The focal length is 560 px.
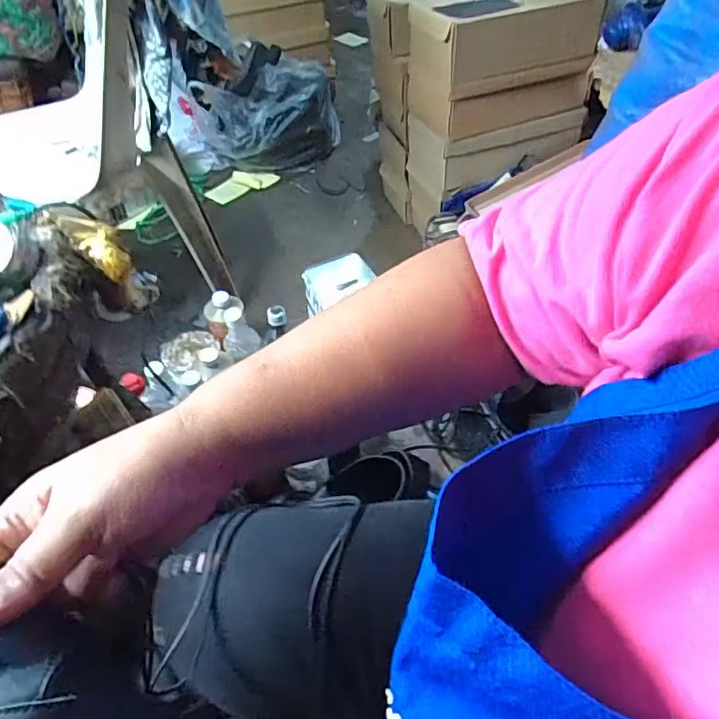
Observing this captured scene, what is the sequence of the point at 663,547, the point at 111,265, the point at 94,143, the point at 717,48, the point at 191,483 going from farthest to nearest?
the point at 94,143 → the point at 717,48 → the point at 111,265 → the point at 191,483 → the point at 663,547

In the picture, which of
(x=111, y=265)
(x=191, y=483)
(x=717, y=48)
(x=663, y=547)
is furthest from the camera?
(x=717, y=48)

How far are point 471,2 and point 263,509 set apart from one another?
3.231 feet

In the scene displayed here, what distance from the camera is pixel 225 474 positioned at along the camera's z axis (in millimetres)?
283

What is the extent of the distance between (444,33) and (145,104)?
0.520 m

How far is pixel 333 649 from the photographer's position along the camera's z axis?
35.9 centimetres

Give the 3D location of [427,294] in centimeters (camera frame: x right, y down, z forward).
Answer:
(3.6, -3.5, 29.4)

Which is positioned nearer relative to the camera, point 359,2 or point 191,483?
point 191,483

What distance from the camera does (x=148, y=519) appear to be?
0.252 meters

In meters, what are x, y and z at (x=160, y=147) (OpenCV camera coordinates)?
(-0.339, -0.362, 0.927)

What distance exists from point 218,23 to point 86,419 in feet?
1.989

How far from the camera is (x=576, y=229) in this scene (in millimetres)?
243

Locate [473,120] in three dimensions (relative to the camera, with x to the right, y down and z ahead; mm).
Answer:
(215, -457, 1051)

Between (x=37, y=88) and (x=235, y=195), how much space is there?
2.523 ft

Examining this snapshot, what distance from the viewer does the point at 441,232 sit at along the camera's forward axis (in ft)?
3.831

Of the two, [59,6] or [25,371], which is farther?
[59,6]

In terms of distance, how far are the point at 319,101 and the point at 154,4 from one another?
2.939 ft

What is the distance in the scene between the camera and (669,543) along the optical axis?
17.9 cm

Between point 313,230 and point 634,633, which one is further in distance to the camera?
point 313,230

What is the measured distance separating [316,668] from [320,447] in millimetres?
166

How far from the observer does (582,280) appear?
0.233 m

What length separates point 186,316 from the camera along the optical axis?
1.191m

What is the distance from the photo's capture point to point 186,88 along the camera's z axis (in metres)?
1.514
